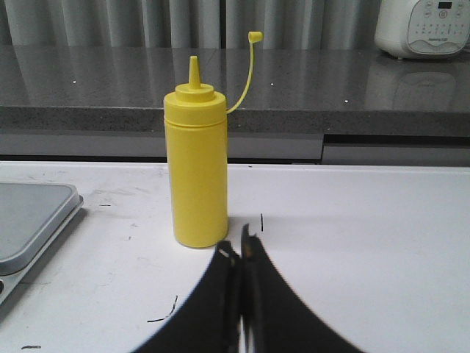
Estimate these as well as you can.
[INFO] the bottle @ (196, 112) offset from gripper (L/R): Left 3.8 centimeters
[INFO] the bottle @ (196, 112) depth from viewpoint: 32.8 centimeters
[INFO] vertical error from the tool axis to the bottle @ (196, 112), wrist view: Up 0.3 centimeters
[INFO] gripper advance to level with the scale @ (37, 211): 25.8 centimeters
[INFO] L/R offset from the gripper to the scale @ (37, 211): Left 22.0 centimeters
